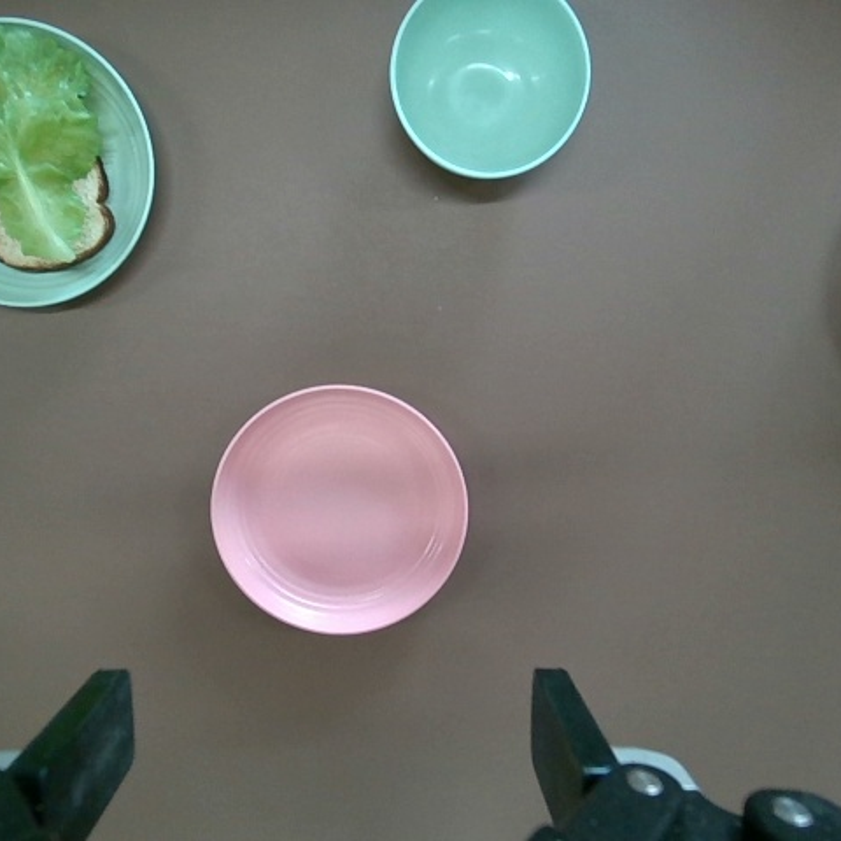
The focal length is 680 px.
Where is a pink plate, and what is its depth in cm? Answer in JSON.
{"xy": [339, 494], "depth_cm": 54.3}
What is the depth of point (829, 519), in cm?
55.0
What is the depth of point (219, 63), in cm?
49.7
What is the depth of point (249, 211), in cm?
51.2
